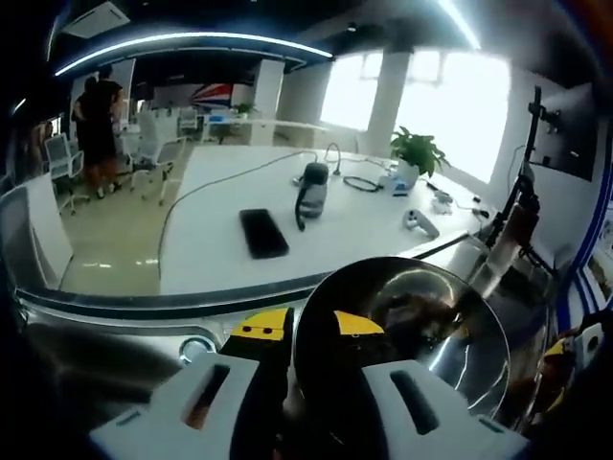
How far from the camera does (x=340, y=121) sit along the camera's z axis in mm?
4021

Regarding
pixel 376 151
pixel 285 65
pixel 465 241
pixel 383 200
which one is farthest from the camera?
pixel 285 65

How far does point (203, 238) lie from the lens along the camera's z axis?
1.223ft

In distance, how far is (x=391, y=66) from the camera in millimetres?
2666

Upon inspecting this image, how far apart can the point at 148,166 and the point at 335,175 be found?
3.18m

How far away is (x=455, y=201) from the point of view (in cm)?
105.8

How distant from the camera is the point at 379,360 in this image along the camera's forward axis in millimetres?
63

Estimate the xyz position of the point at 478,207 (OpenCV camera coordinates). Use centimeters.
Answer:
(121.1, -9.4, 112.4)

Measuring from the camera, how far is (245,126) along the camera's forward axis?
3.33 m

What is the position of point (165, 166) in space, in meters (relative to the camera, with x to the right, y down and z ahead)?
(-1.590, -0.579, 1.699)

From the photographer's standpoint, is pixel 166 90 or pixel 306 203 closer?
pixel 306 203

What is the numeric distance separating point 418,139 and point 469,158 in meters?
1.77

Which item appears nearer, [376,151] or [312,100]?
[376,151]

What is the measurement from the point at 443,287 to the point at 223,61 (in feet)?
20.87

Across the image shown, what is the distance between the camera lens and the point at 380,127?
3.23 m

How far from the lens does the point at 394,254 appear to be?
0.45m

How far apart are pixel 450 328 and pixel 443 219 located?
723 mm

